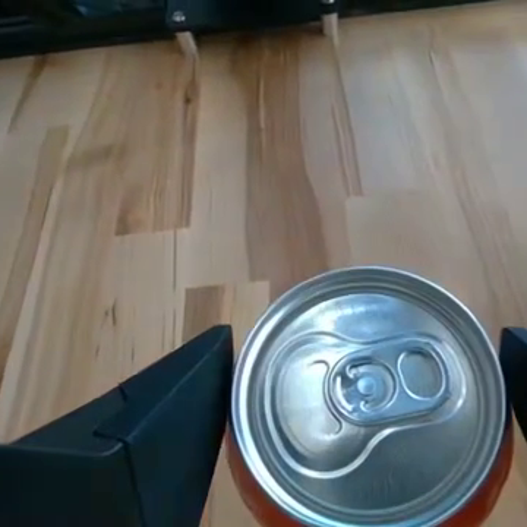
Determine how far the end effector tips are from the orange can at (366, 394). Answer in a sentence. It measures 1.6 centimetres.
